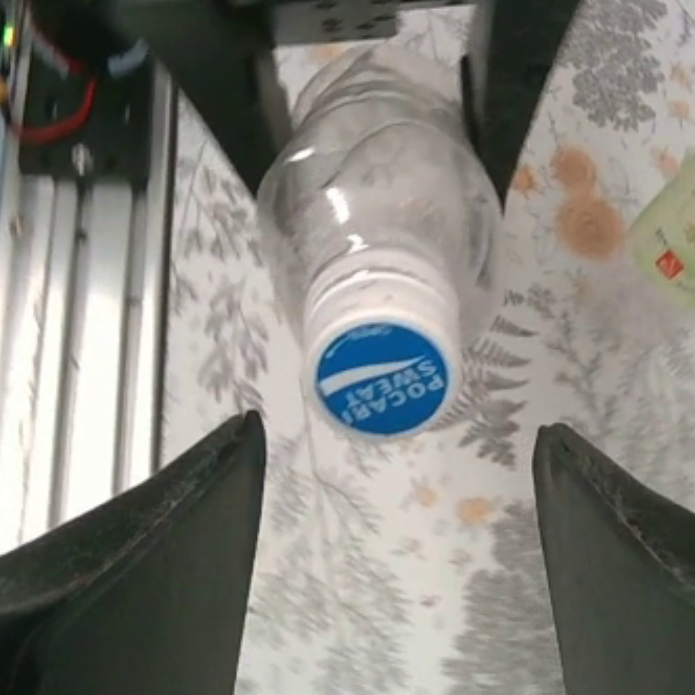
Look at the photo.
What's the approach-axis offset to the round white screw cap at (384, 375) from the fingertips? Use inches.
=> 0.4
